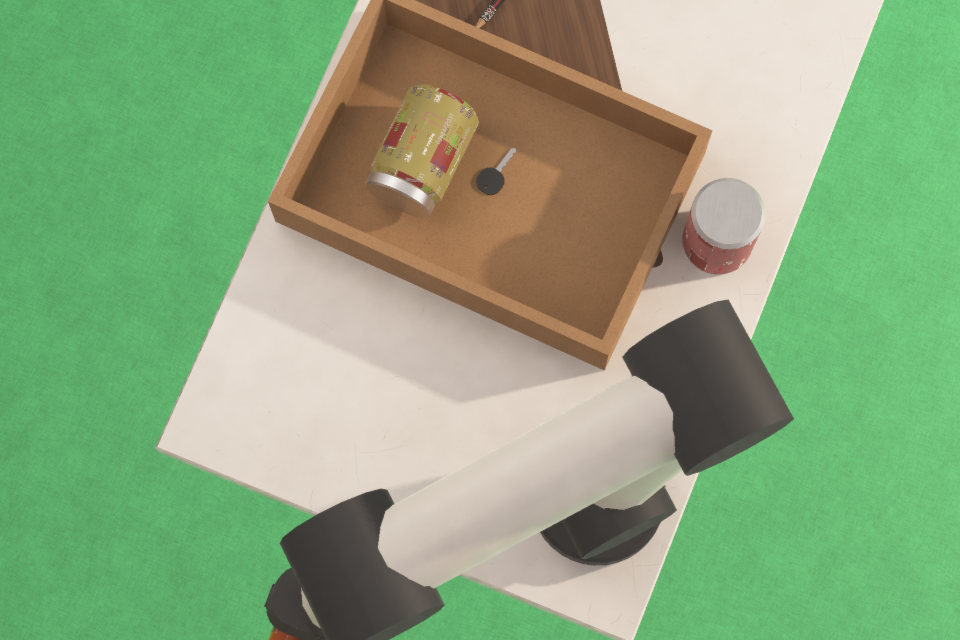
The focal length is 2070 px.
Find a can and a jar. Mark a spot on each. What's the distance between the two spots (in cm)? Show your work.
Can: pixel (723, 225), depth: about 205.8 cm
Jar: pixel (421, 150), depth: about 210.7 cm
Difference across the image: about 31.2 cm
Depth difference = 210.7 - 205.8 = 4.9 cm
Total distance = sqrt(difference across the image^2 + depth difference^2) = sqrt(31.2^2 + 4.9^2) = 31.6 cm
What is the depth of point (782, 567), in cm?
293.1
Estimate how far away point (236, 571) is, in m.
2.936
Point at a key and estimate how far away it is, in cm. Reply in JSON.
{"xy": [493, 176], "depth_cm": 218.0}
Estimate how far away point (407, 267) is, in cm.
210.0
